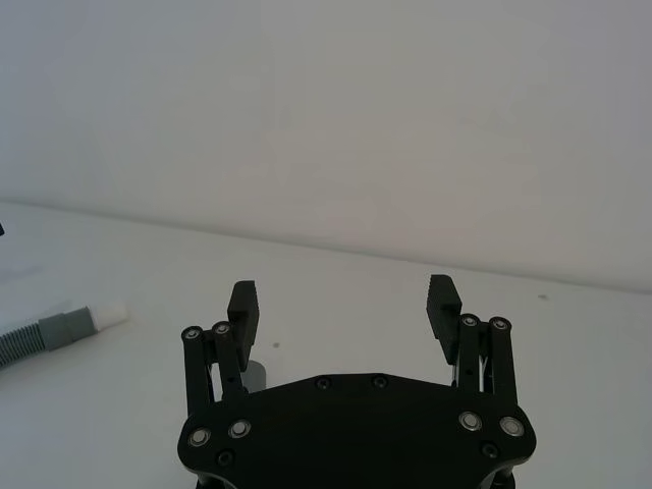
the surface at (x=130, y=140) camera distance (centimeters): 49
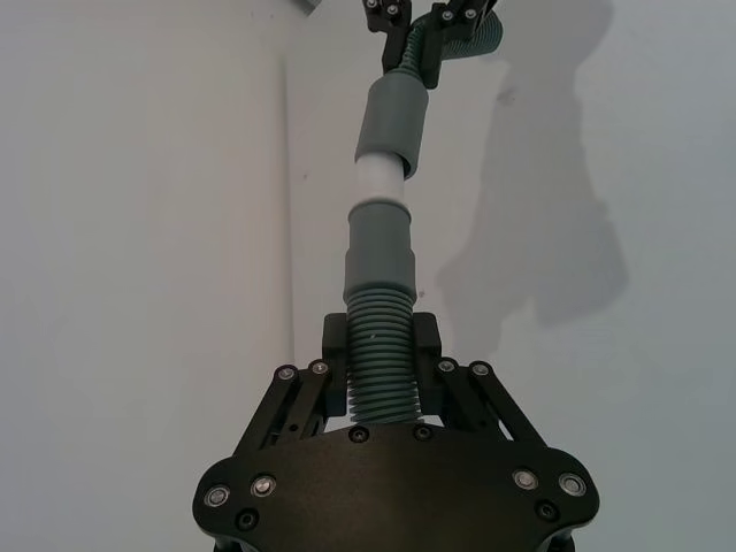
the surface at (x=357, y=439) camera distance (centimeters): 11
